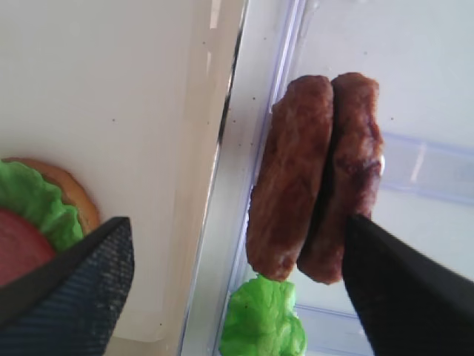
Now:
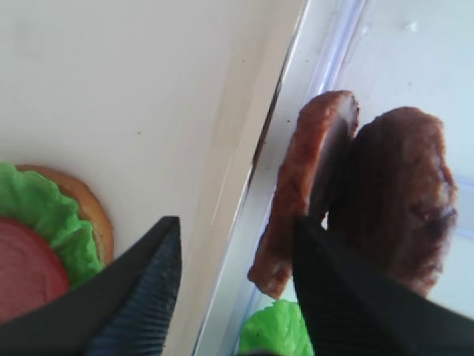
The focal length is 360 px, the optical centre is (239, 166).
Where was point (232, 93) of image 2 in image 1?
[196, 76]
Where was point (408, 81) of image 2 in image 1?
[364, 50]
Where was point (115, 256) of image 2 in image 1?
hidden
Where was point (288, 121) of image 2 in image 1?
[253, 98]
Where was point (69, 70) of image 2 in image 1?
[42, 65]
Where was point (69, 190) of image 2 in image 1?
[53, 178]
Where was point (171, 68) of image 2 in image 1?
[136, 56]
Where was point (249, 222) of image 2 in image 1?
[226, 199]
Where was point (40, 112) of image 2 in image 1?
[21, 107]
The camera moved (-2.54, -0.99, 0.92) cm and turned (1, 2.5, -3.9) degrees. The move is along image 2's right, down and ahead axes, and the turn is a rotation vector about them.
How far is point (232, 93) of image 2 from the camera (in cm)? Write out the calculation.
Same point in image 1: (196, 76)
Lens distortion: small
With the camera's turn undone = (196, 76) rotated by (-1, -2.5, 3.9) degrees = (186, 79)
Parallax in x = 186 - 232 = -46 px
Pixels from centre = 186 - 239 = -53 px
Depth = (focal length * move right - pixels from centre * move ahead) / parallax = (360 * (-2.54) - (-53) * 0.92) / (-46) = (-914.4 - (-48.76)) / (-46) = -865.64 / (-46) = 18.8 cm
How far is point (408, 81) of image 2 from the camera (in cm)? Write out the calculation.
Same point in image 1: (364, 50)
Lens distortion: small
With the camera's turn undone = (364, 50) rotated by (-1, -2.5, 3.9) degrees = (353, 67)
Parallax in x = 353 - 408 = -55 px
Pixels from centre = 353 - 239 = 114 px
Depth = (focal length * move right - pixels from centre * move ahead) / parallax = (360 * (-2.54) - 114 * 0.92) / (-55) = (-914.4 - 104.88) / (-55) = -1019.28 / (-55) = 18.5 cm
